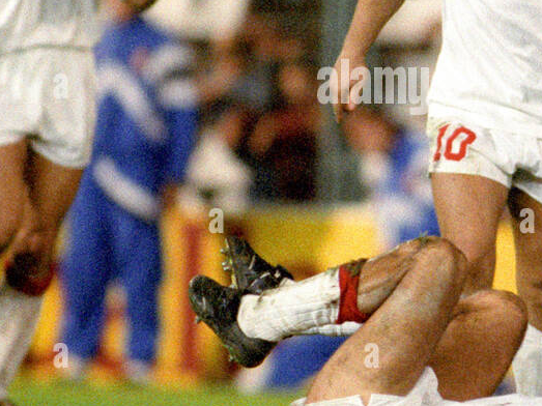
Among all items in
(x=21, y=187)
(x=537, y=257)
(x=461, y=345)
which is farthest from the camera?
(x=21, y=187)

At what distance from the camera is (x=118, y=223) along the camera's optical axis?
427 inches

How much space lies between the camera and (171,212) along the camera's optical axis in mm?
10908

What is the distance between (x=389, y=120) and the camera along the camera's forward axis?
1101 centimetres

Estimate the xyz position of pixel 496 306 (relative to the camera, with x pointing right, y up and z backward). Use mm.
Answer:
(704, -322, -5810)

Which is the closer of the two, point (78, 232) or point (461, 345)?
point (461, 345)

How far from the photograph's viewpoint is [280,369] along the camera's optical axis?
34.6ft

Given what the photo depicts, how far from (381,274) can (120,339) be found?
5438 mm

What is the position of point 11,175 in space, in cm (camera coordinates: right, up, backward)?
(-114, 12, -833)

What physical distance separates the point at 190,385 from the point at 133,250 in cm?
84

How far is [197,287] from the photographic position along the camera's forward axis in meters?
5.92

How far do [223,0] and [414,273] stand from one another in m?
6.50

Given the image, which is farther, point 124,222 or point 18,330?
point 124,222

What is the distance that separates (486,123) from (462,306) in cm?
118

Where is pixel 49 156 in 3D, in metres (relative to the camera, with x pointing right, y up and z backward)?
(-0.99, 0.21, -8.44)

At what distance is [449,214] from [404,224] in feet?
11.9

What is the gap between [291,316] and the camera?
5.74 metres

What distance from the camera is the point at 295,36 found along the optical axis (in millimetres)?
11542

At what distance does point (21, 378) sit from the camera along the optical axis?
35.3 ft

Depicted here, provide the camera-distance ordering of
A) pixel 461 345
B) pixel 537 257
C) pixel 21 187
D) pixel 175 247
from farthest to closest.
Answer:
pixel 175 247
pixel 21 187
pixel 537 257
pixel 461 345

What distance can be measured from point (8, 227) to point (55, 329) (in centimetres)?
275

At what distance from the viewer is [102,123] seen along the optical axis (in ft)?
36.2
